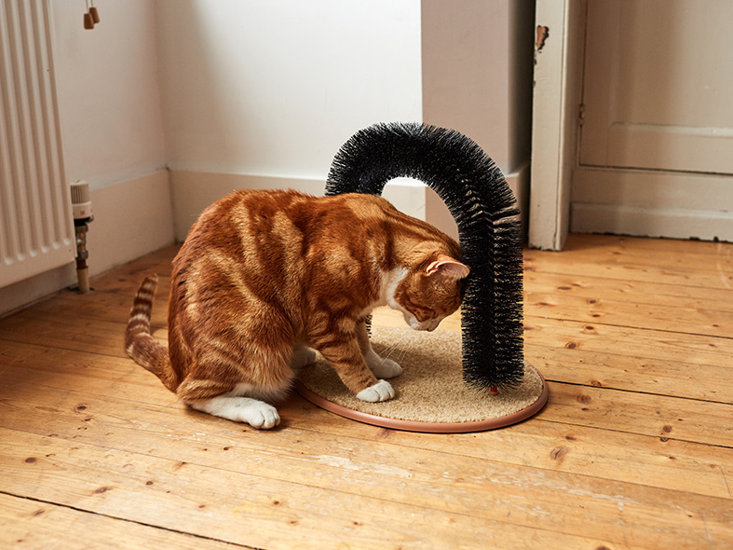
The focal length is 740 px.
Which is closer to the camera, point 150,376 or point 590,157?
point 150,376

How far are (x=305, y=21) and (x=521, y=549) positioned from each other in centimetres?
181

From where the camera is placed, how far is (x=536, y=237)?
7.70 ft

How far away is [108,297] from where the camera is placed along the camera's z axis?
2053 mm

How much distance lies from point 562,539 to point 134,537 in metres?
0.60

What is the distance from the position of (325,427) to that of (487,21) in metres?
1.32

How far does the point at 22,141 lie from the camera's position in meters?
1.80

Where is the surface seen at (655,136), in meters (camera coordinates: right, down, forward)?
(0.92, -0.44, 2.35)

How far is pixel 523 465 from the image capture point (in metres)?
1.21

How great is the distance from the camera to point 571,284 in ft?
6.69

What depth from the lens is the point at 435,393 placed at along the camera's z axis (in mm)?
1423

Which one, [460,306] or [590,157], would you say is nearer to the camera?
[460,306]

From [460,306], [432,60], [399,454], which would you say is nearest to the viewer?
[399,454]

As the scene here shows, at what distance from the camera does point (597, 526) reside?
105 centimetres

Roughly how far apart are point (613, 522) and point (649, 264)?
127cm

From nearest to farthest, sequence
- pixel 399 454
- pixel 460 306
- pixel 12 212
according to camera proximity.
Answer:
pixel 399 454, pixel 460 306, pixel 12 212

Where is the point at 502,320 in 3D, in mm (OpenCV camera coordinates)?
(242, 80, 1321)

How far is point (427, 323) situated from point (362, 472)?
0.30m

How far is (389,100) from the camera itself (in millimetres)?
2306

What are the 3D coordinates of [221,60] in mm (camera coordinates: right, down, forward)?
(-476, -704, 2443)

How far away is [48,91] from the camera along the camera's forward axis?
1.85m

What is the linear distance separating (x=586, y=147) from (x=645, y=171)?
0.20 metres

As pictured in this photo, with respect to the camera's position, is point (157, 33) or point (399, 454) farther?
point (157, 33)
